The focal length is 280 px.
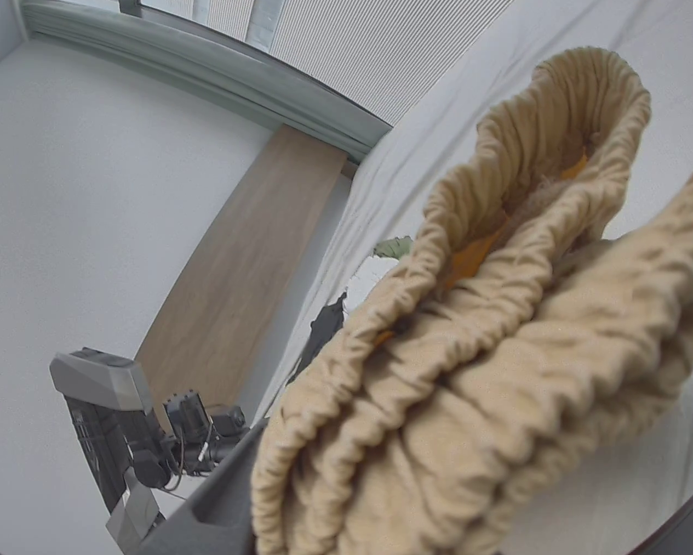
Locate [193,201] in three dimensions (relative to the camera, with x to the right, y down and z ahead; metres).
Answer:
(-0.657, -0.329, 1.090)

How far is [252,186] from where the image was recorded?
1172 millimetres

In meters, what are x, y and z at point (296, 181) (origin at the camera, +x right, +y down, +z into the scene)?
(-0.226, -0.443, 1.257)

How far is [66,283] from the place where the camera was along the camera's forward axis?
776mm

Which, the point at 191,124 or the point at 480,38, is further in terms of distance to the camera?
the point at 191,124

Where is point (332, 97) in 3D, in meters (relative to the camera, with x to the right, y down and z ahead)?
(-0.050, -0.816, 1.158)

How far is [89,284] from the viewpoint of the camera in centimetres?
82.0

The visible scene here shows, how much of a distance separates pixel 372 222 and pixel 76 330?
1.128m

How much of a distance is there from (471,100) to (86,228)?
1.396 meters

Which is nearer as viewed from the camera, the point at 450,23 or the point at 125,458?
the point at 125,458

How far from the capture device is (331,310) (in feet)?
2.281

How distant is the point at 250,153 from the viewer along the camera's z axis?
128.1 cm

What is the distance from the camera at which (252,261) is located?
107.4cm

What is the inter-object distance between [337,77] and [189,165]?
802mm

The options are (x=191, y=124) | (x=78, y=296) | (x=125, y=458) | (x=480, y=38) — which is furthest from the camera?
(x=191, y=124)

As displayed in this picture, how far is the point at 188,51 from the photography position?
0.977 meters

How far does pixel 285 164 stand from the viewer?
1263 millimetres

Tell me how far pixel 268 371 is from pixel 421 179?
32.01 inches

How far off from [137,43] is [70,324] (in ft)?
4.581

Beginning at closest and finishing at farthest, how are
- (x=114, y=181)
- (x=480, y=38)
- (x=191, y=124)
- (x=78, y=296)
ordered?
(x=480, y=38), (x=78, y=296), (x=114, y=181), (x=191, y=124)

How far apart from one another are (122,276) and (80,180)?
513 millimetres

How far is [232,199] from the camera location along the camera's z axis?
1.118 meters

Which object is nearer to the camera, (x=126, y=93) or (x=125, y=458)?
(x=125, y=458)
